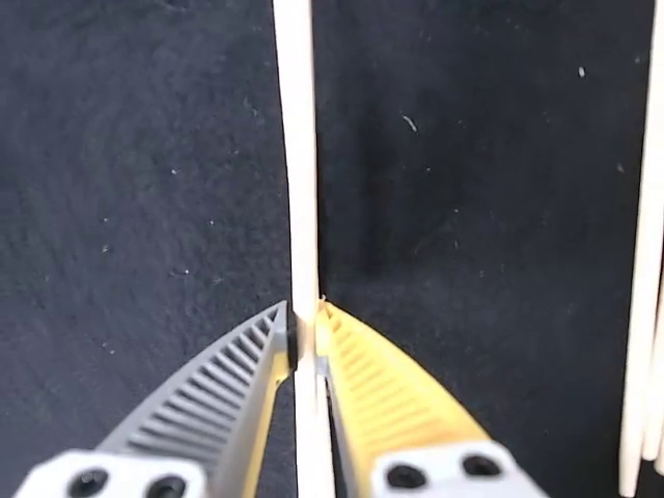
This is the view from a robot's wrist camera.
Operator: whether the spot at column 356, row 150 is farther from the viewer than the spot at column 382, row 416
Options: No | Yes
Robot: Yes
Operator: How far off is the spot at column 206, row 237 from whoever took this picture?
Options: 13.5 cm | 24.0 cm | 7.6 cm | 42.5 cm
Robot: 13.5 cm
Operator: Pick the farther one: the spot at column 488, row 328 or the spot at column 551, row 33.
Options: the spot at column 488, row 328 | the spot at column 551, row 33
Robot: the spot at column 488, row 328
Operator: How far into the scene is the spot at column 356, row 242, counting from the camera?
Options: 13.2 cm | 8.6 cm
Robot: 13.2 cm
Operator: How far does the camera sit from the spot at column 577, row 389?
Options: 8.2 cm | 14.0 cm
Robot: 14.0 cm
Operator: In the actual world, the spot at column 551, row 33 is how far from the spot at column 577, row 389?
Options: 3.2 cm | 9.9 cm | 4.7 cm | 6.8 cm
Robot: 9.9 cm
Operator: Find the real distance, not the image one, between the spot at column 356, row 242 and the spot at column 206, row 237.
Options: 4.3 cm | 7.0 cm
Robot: 4.3 cm
